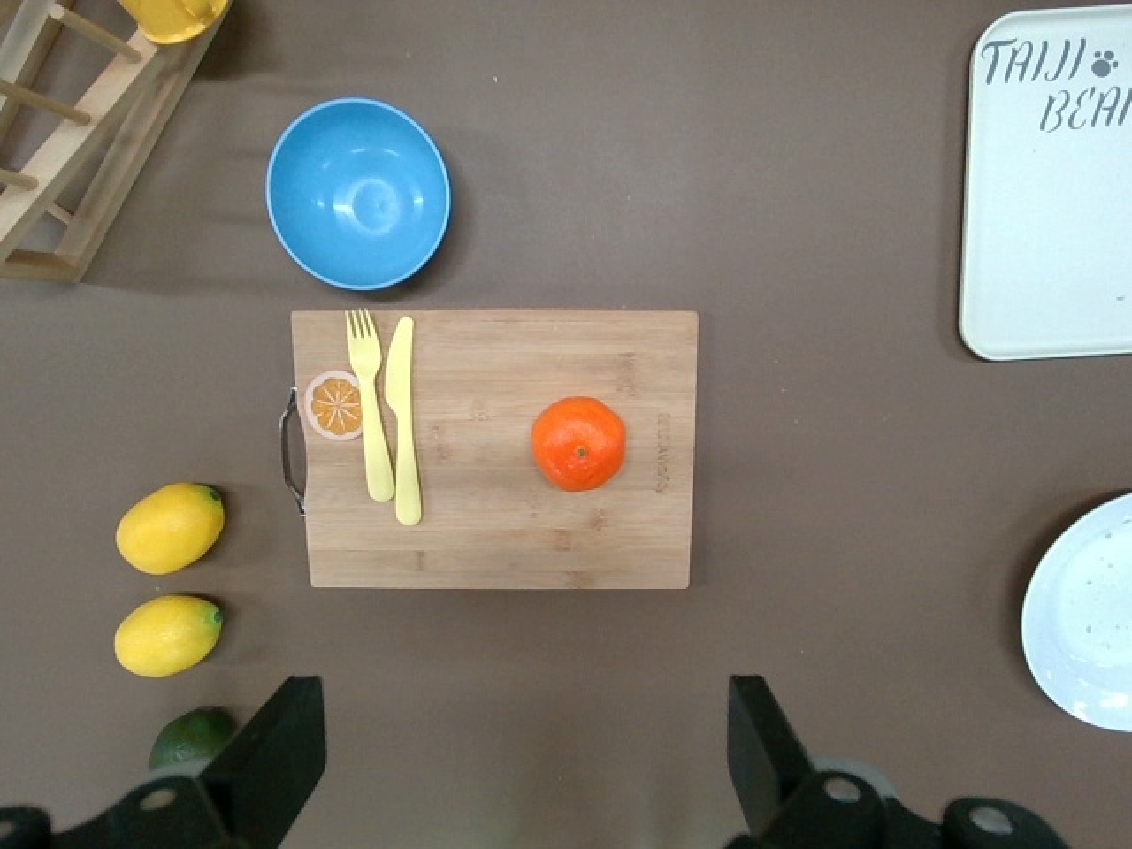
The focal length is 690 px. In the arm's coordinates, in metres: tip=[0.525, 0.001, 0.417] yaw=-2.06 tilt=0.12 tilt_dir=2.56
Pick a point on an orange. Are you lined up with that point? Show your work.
Orange: at (575, 434)
Spot straight below the gripper: (563, 413)
Error right in the picture: about 0.009 m
Error up in the picture: about -0.013 m
Picture right, in the arm's axes = (cos(yaw), sin(yaw)) = (cos(-2.06), sin(-2.06)) = (-0.470, -0.883)
Picture up, in the arm's axes = (-sin(yaw), cos(yaw)) = (0.883, -0.470)
Move = error right * picture right + error up * picture up = 0.009 * (-0.470, -0.883) + (-0.013) * (0.883, -0.470) = (-0.016, -0.002) m
Goal = tip + move = (0.525, 0.001) + (-0.016, -0.002) = (0.509, -0.001) m
Length of the move = sqrt((-0.016)^2 + (-0.002)^2) = 0.016 m
Lined up (within 0.02 m)? 0.016 < 0.02, so yes
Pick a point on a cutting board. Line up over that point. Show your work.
Cutting board: at (497, 529)
Spot straight below the gripper: (563, 413)
Error right in the picture: about -0.059 m
Error up in the picture: about -0.106 m
Picture right, in the arm's axes = (cos(yaw), sin(yaw)) = (cos(-2.06), sin(-2.06)) = (-0.470, -0.883)
Picture up, in the arm's axes = (-sin(yaw), cos(yaw)) = (0.883, -0.470)
Move = error right * picture right + error up * picture up = -0.059 * (-0.470, -0.883) + (-0.106) * (0.883, -0.470) = (-0.066, 0.102) m
Goal = tip + move = (0.525, 0.001) + (-0.066, 0.102) = (0.459, 0.103) m
Length of the move = sqrt((-0.066)^2 + 0.102^2) = 0.121 m
Lined up to begin with (within 0.02 m)? 0.121 >= 0.02, so no
